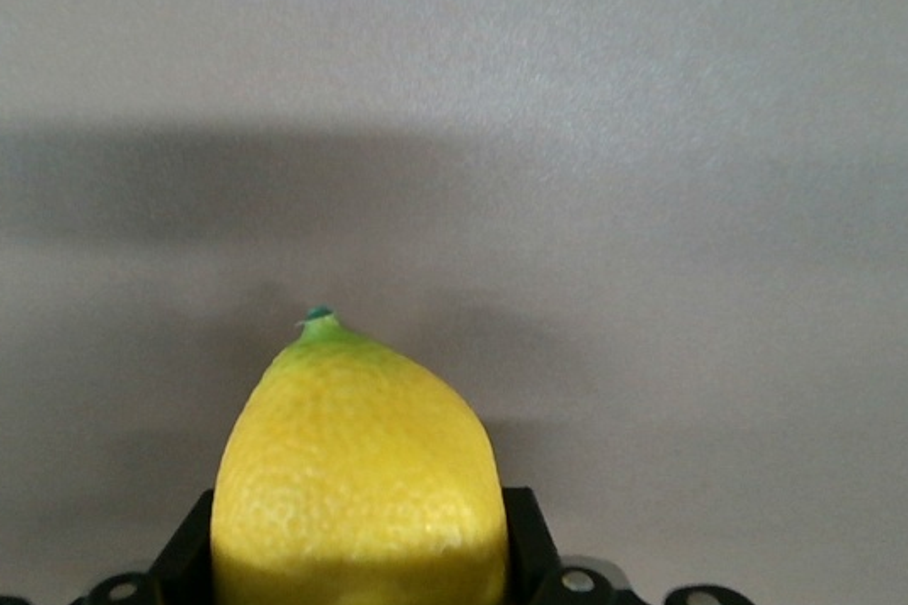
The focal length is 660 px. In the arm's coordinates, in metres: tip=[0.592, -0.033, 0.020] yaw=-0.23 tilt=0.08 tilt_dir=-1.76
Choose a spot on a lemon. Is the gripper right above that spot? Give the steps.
Lemon: at (358, 509)
Going straight down, the gripper lands at: (369, 512)
Error right in the picture ~ 0.000 m
Error up in the picture ~ 0.026 m
Picture right, in the arm's axes = (cos(yaw), sin(yaw)) = (cos(-0.23), sin(-0.23)) = (0.974, -0.228)
Picture up, in the arm's axes = (-sin(yaw), cos(yaw)) = (0.228, 0.974)
Move = error right * picture right + error up * picture up = 0.000 * (0.974, -0.228) + 0.026 * (0.228, 0.974) = (0.006, 0.025) m
New position = tip + move = (0.592, -0.033) + (0.006, 0.025) = (0.598, -0.008) m
Length of the move = sqrt(0.006**2 + 0.025**2) = 0.026 m
Lined up (within 0.02 m)? 0.026 >= 0.02, so no
